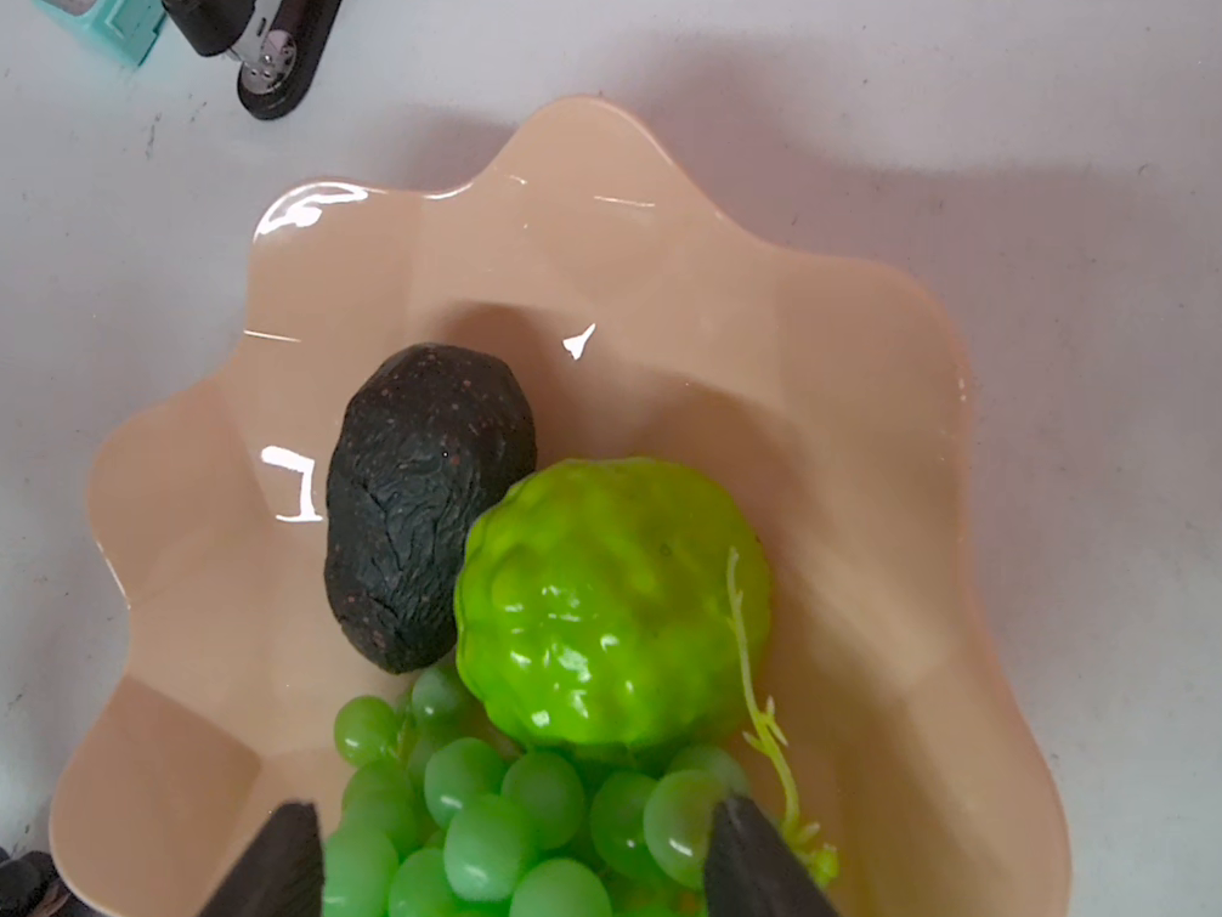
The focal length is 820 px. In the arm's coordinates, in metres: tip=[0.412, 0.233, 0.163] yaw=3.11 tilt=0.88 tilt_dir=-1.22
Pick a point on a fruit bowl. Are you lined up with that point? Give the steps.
Fruit bowl: pixel (846, 358)
Spot straight below the gripper: (662, 773)
Gap right in the image ≈ 0.043 m
Gap up in the image ≈ 0.079 m
Image right, in the arm's axes = (cos(yaw), sin(yaw)) = (cos(3.11), sin(3.11)) = (-1.000, 0.032)
Image up, in the arm's axes = (-sin(yaw), cos(yaw)) = (-0.032, -1.000)
Move = gap right × image right + gap up × image up = 0.043 × (-1.000, 0.032) + 0.079 × (-0.032, -1.000) = (-0.046, -0.078) m
Goal = tip + move = (0.412, 0.233) + (-0.046, -0.078) = (0.366, 0.155) m
Length of the move = √((-0.046)² + (-0.078)²) = 0.091 m
Lined up (within 0.02 m)? 0.091 ≥ 0.02, so no
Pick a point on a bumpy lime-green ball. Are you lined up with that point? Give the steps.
Bumpy lime-green ball: pixel (605, 613)
Spot straight below the gripper: (662, 773)
Gap right in the image ≈ -0.009 m
Gap up in the image ≈ 0.028 m
Image right, in the arm's axes = (cos(yaw), sin(yaw)) = (cos(3.11), sin(3.11)) = (-1.000, 0.032)
Image up, in the arm's axes = (-sin(yaw), cos(yaw)) = (-0.032, -1.000)
Move = gap right × image right + gap up × image up = -0.009 × (-1.000, 0.032) + 0.028 × (-0.032, -1.000) = (0.008, -0.028) m
Goal = tip + move = (0.412, 0.233) + (0.008, -0.028) = (0.420, 0.205) m
Length of the move = √(0.008² + (-0.028)²) = 0.029 m
Lined up (within 0.02 m)? 0.029 ≥ 0.02, so no
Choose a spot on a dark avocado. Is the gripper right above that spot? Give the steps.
Dark avocado: pixel (420, 498)
Spot straight below the gripper: (662, 773)
Gap right in the image ≈ -0.062 m
Gap up in the image ≈ 0.057 m
Image right, in the arm's axes = (cos(yaw), sin(yaw)) = (cos(3.11), sin(3.11)) = (-1.000, 0.032)
Image up, in the arm's axes = (-sin(yaw), cos(yaw)) = (-0.032, -1.000)
Move = gap right × image right + gap up × image up = -0.062 × (-1.000, 0.032) + 0.057 × (-0.032, -1.000) = (0.060, -0.059) m
Goal = tip + move = (0.412, 0.233) + (0.060, -0.059) = (0.472, 0.174) m
Length of the move = √(0.060² + (-0.059)²) = 0.084 m
Lined up (within 0.02 m)? 0.084 ≥ 0.02, so no
